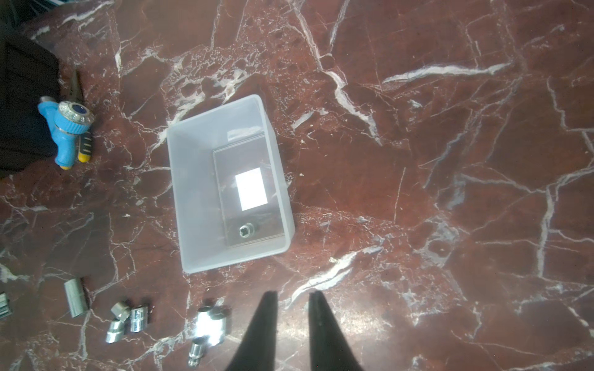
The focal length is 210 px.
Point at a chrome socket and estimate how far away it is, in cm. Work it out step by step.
Pixel: (73, 286)
Edge pixels: (70, 279), (80, 314)
Size in pixels = √((80 − 70)² + (314 − 279)²) = 36 px
Physical size ≈ 4.8 cm
Distance from the camera = focal length × physical size ÷ size in pixels = 210 × 4.8 ÷ 36 = 28.0 cm
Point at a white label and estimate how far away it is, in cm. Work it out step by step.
Pixel: (250, 183)
Edge pixels: (247, 171), (254, 207)
Size in pixels = √((254 − 247)² + (207 − 171)²) = 37 px
Physical size ≈ 4.5 cm
Distance from the camera = focal length × physical size ÷ size in pixels = 210 × 4.5 ÷ 37 = 25.5 cm
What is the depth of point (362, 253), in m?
0.24
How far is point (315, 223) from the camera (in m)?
0.25
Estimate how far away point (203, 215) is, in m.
0.24
